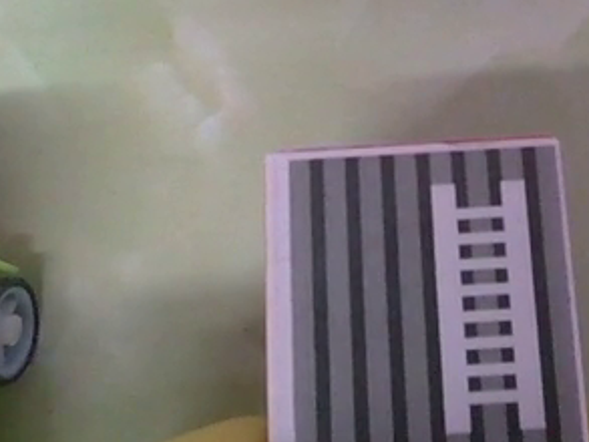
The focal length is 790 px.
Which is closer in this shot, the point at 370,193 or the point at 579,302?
the point at 370,193

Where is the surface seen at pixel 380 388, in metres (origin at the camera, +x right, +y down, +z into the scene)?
(0.007, 0.014, 0.067)

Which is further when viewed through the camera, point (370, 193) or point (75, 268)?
point (75, 268)

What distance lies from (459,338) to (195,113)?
0.187 feet

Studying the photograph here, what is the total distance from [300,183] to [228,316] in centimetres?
3.9

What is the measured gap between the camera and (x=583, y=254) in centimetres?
9.8

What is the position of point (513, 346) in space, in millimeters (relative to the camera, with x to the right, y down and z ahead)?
(18, 11, 65)

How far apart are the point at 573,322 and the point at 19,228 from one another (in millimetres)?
76

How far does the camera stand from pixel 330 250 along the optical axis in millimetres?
69

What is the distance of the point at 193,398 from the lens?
10.4 cm

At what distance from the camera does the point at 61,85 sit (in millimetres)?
114

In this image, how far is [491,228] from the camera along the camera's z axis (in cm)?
6.6

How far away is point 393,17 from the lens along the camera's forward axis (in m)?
0.107

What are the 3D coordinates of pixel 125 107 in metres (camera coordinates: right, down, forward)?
(-0.023, -0.016, 0.111)

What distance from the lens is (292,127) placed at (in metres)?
0.107

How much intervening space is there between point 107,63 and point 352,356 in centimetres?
6.5

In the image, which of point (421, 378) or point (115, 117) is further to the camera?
point (115, 117)

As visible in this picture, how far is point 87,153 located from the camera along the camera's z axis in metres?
0.111

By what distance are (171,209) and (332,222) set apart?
0.143 feet

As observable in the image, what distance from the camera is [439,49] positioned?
105 mm
